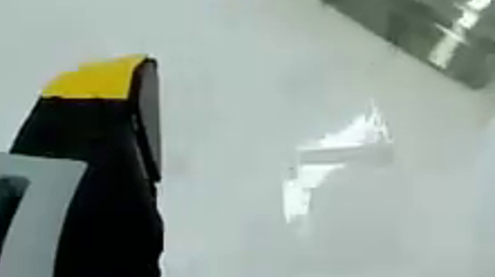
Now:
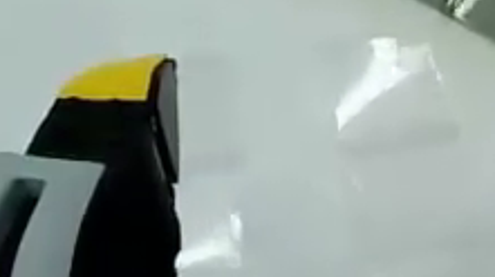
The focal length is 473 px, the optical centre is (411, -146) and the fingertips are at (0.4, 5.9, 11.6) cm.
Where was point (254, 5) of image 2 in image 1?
[214, 31]
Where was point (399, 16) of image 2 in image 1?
[350, 46]
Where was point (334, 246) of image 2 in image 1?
[291, 267]
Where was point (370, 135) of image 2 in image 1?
[323, 160]
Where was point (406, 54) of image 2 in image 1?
[356, 83]
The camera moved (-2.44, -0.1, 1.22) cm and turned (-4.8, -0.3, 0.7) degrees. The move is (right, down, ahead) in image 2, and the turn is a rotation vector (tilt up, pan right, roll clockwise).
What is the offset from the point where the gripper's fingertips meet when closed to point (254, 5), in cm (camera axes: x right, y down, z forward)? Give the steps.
Match in image 1: (214, 31)
Lens distortion: too large to triangulate
Depth by eye ≈ 22.8 cm
Right of the camera ≈ -8.2 cm
Down from the camera ≈ 7.9 cm
From the fingertips = (right, down, depth) - fingertips = (-8.2, 7.9, 22.8) - (0.4, 5.9, 11.6) = (-8.6, 2.0, 11.2) cm
Would closing now pinch that exact spot? no
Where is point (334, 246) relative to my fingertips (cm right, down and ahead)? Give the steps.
Match in image 1: (291, 267)
Lens distortion: too large to triangulate
Depth by eye ≈ 13.5 cm
Right of the camera ≈ -3.0 cm
Down from the camera ≈ 15.4 cm
From the fingertips = (right, down, depth) - fingertips = (-3.0, 15.4, 13.5) - (0.4, 5.9, 11.6) = (-3.4, 9.5, 1.9) cm
Would closing now pinch that exact spot? no
